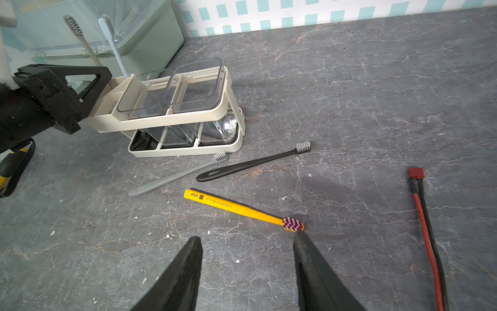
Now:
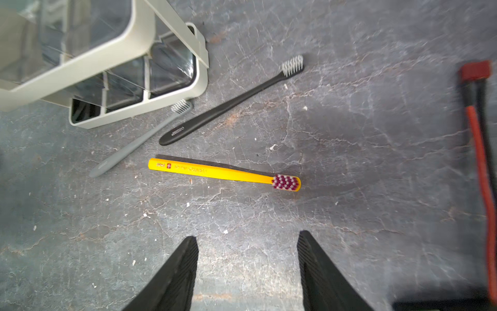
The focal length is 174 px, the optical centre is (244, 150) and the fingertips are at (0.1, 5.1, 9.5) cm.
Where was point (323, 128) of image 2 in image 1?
[321, 191]
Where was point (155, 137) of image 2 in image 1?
[193, 174]
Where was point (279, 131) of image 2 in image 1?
[290, 187]
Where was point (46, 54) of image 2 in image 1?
[155, 108]
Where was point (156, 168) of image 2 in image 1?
[190, 197]
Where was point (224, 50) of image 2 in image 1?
[257, 127]
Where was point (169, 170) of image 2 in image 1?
[201, 201]
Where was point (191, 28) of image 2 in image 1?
[240, 110]
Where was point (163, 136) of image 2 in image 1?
[200, 174]
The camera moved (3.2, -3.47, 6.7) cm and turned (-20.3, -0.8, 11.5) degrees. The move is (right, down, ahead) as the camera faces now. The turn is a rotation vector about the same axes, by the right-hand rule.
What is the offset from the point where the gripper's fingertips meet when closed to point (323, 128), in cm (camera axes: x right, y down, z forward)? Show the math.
In image 1: (321, 191)
Lens distortion: small, but non-square pixels can throw off triangulation
Depth ≈ 16.5 cm
Right of the camera ≈ 7.5 cm
Down from the camera ≈ -1.9 cm
From the fingertips = (right, down, depth) - fingertips = (7.5, -1.9, 16.5) - (0.1, 5.1, 9.5) = (7.4, -7.0, 7.0) cm
Between the fingers? no
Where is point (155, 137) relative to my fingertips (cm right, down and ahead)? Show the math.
In image 1: (193, 174)
Lens distortion: small
With the camera's turn undone = (193, 174) rotated by (20.3, 0.8, -11.5) degrees = (195, 122)
Parallax in x = 195 - 155 = 40 px
Pixels from centre = 195 - 244 = -49 px
Depth = (focal length × move right - pixels from centre × move ahead) / parallax = (174 × 3.2 - (-49) × 6.7) / 40 = (556.8 - (-328.3)) / 40 = 885.1 / 40 = 22.1 cm
Right of the camera = (x - centre x) × depth / focal length = (155 - 244) × 22.1 / 174 = -11.3 cm
Down from the camera = (y - centre y) × depth / focal length = (137 - 150) × 22.1 / 174 = -1.7 cm
From the fingertips = (right, down, depth) - fingertips = (-11.3, -1.7, 22.1) - (0.1, 5.1, 9.5) = (-11.4, -6.8, 12.6) cm
Between the fingers? no
